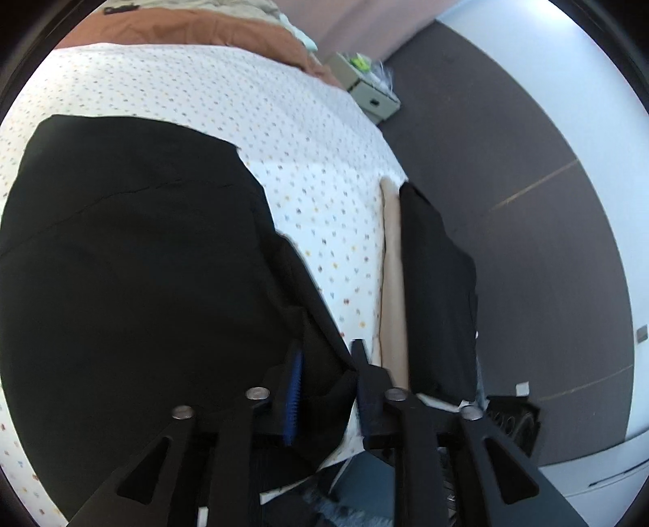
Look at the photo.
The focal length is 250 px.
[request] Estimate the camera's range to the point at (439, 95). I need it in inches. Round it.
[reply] Approximately 42 inches
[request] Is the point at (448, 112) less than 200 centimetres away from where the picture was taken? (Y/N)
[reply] Y
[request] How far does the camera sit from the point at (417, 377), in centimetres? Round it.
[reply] Approximately 26 centimetres
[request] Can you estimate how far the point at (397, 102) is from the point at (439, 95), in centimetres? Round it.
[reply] Approximately 27 centimetres
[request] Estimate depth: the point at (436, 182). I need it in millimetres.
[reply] Approximately 1219 millimetres
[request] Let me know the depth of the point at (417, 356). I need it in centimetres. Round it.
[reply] Approximately 27 centimetres
